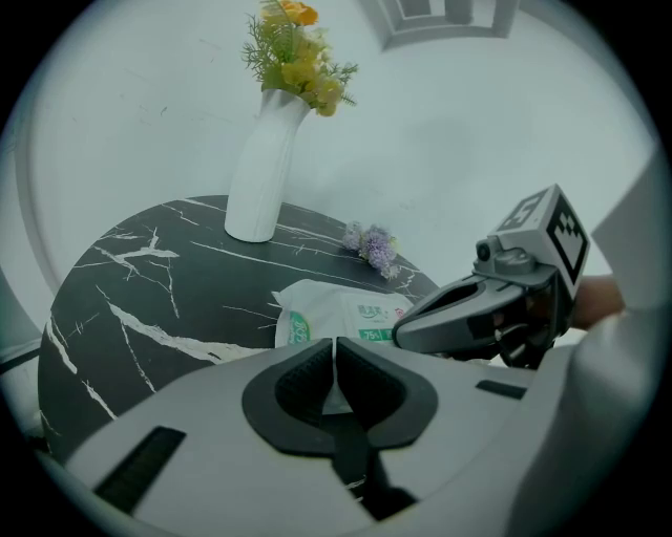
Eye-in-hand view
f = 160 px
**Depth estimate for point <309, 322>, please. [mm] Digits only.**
121

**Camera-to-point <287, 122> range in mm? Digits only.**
176

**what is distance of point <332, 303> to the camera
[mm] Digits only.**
139

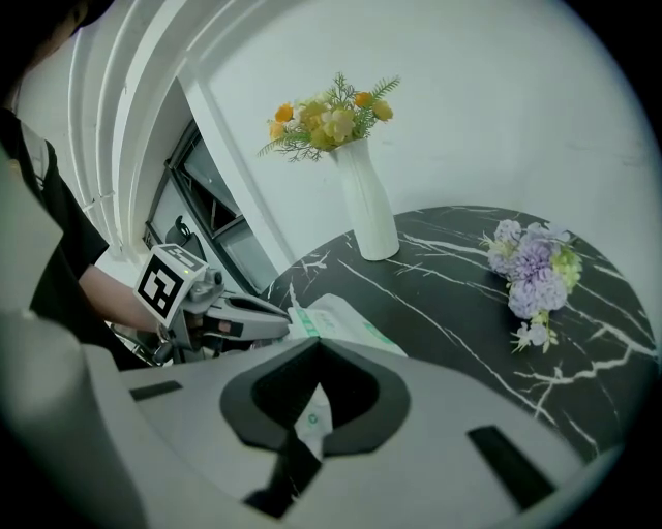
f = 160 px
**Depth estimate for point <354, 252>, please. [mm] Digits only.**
409

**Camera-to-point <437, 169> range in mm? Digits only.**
382

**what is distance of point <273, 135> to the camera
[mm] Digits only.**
227

